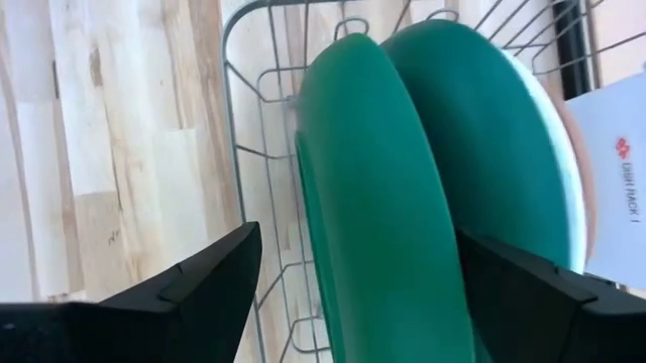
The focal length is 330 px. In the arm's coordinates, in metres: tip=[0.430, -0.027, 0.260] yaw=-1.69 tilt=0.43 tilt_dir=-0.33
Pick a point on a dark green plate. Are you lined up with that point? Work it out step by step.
Dark green plate: pixel (385, 247)
Spot straight below the gripper: (357, 239)
Gap right in the picture ≈ 0.005 m
Gap up in the picture ≈ -0.001 m
Picture right, in the arm's axes = (cos(yaw), sin(yaw)) = (cos(-1.69), sin(-1.69)) = (-0.119, -0.993)
Picture up, in the arm's axes = (-sin(yaw), cos(yaw)) = (0.993, -0.119)
Move = gap right × picture right + gap up × picture up = 0.005 × (-0.119, -0.993) + (-0.001) × (0.993, -0.119) = (-0.002, -0.005) m
Target = tip + move = (0.430, -0.027) + (-0.002, -0.005) = (0.428, -0.032) m
Distance to move = √((-0.002)² + (-0.005)²) = 0.005 m
Lined up (within 0.02 m)? 0.005 < 0.02, so yes
